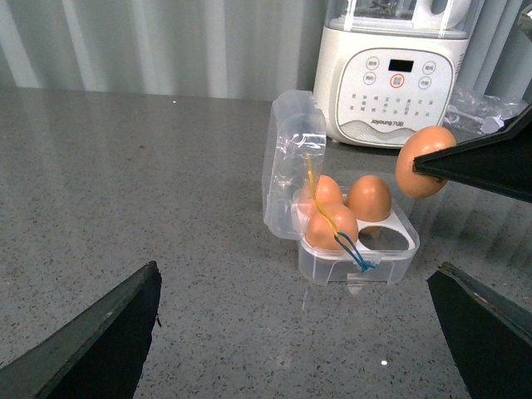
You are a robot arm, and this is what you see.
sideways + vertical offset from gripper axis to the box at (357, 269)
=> It's 6.7 cm right and 11.2 cm down.
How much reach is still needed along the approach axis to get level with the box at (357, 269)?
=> Looks like 13.0 cm.
